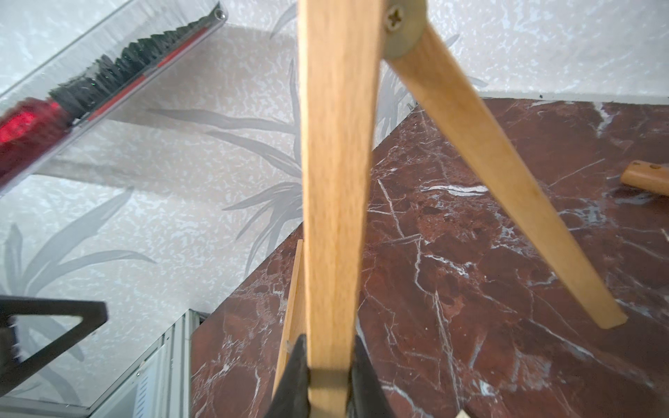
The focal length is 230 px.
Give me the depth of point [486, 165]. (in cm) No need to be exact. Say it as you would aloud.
nine centimetres
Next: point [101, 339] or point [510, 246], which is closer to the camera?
point [510, 246]
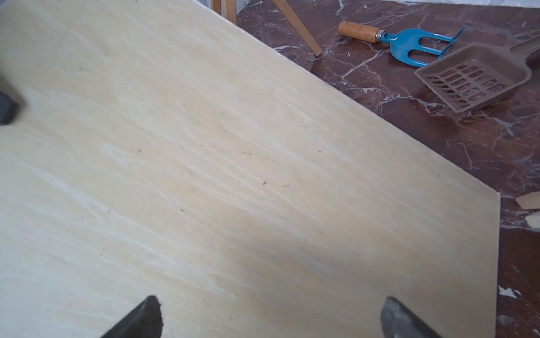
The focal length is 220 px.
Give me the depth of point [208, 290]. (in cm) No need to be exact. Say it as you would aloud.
fifteen centimetres
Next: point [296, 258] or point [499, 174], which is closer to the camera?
point [296, 258]
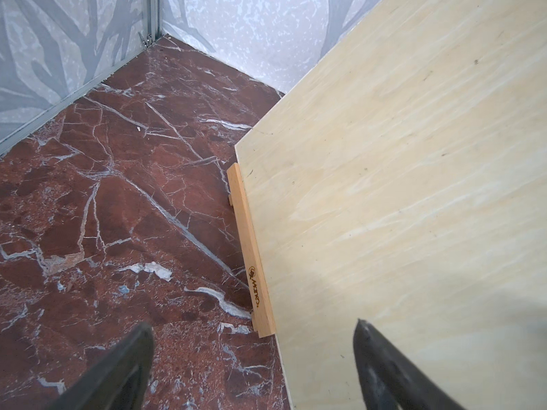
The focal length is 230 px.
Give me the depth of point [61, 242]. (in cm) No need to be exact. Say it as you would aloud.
twenty-two centimetres
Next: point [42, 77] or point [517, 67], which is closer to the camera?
point [517, 67]
